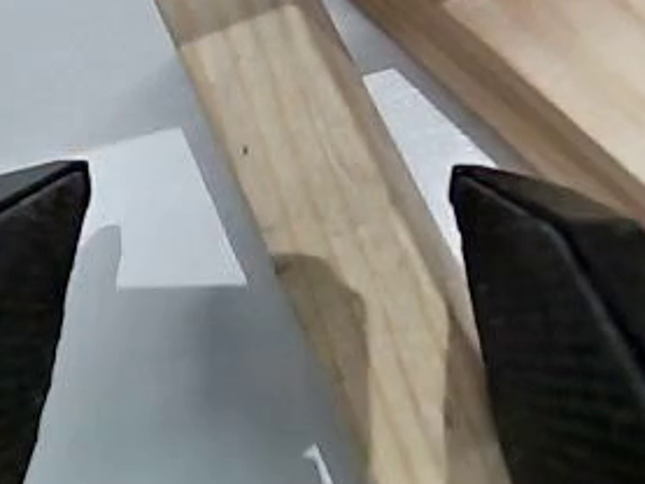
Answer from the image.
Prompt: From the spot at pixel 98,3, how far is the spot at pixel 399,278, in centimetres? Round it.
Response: 9

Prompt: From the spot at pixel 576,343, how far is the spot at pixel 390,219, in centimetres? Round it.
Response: 4

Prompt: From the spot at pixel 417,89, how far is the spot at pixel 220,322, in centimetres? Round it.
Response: 6

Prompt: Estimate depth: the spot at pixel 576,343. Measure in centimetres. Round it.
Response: 7

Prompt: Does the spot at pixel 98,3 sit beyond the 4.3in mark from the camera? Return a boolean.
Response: True

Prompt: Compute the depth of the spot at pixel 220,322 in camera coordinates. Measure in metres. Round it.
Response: 0.13

